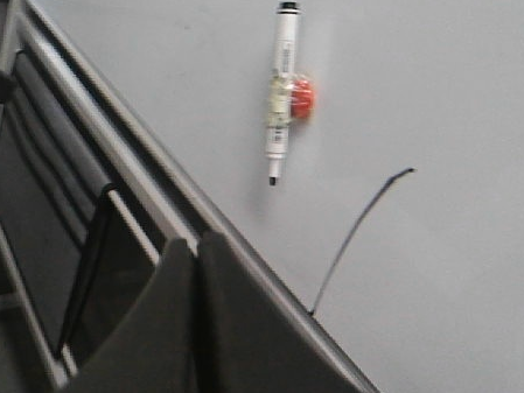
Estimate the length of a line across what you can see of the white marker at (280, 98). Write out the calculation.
Actual size: about 13.5 cm
Edge pixels: (273, 185), (289, 2)
Size in pixels = sqrt((289 - 273)^2 + (185 - 2)^2) = 184 px
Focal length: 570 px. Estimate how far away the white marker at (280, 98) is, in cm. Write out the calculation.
Depth = focal length * actual size / size in pixels = 570 * 13.5 / 184 = 41.8 cm
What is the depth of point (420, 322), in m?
0.346
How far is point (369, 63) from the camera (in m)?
0.375
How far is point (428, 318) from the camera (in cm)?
34.2
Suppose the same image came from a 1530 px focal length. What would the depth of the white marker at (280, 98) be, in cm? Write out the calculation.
Depth = focal length * actual size / size in pixels = 1530 * 13.5 / 184 = 112.3 cm
